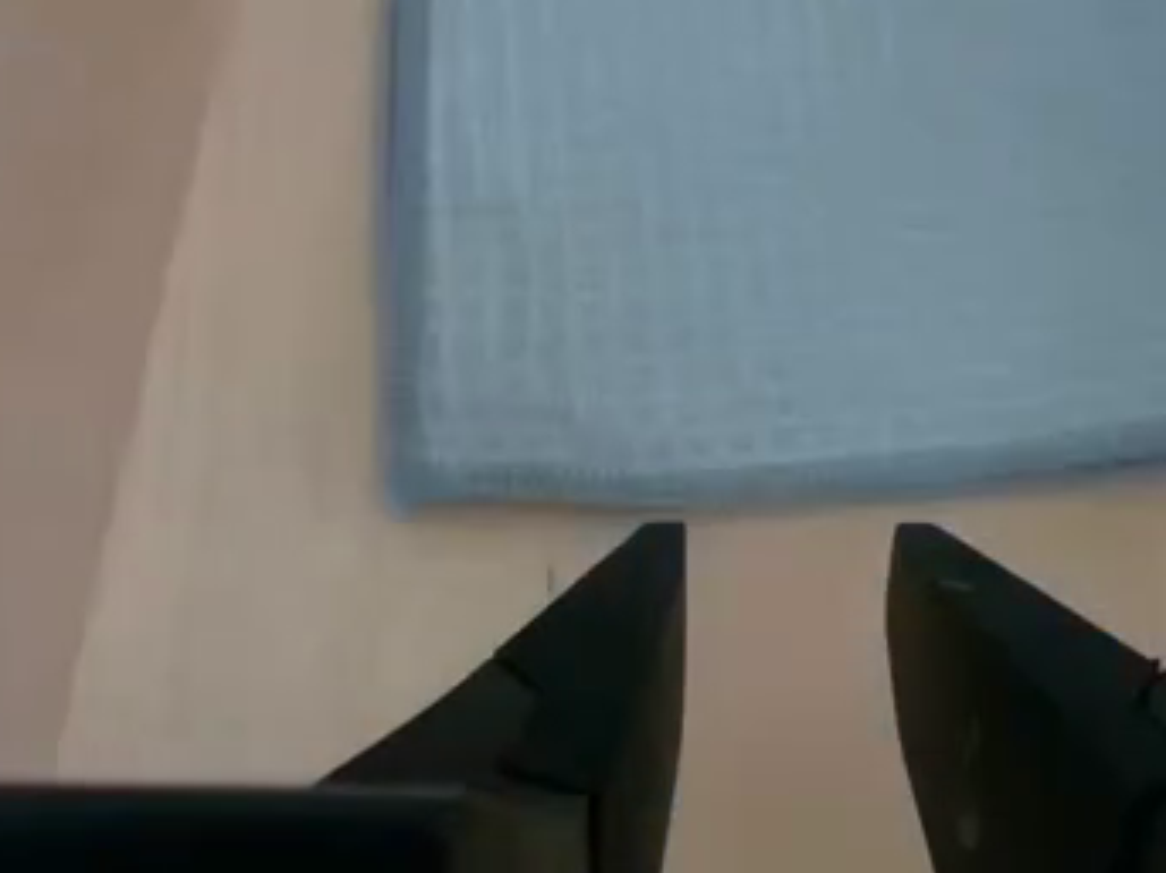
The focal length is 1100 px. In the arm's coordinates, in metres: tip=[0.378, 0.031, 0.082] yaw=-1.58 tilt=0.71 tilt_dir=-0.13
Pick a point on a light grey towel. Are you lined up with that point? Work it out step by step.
Light grey towel: at (831, 208)
Where the gripper would land if lowered straight down: (705, 663)
Offset right in the image ≈ 0.024 m
Offset up in the image ≈ 0.085 m
Image right, in the arm's axes = (cos(yaw), sin(yaw)) = (cos(-1.58), sin(-1.58)) = (-0.009, -1.000)
Image up, in the arm's axes = (-sin(yaw), cos(yaw)) = (1.000, -0.009)
Move = offset right × image right + offset up × image up = 0.024 × (-0.009, -1.000) + 0.085 × (1.000, -0.009) = (0.085, -0.025) m
New position = tip + move = (0.378, 0.031) + (0.085, -0.025) = (0.463, 0.006) m
Distance to move = √(0.085² + (-0.025)²) = 0.089 m
Lined up (within 0.02 m)? 0.089 ≥ 0.02, so no
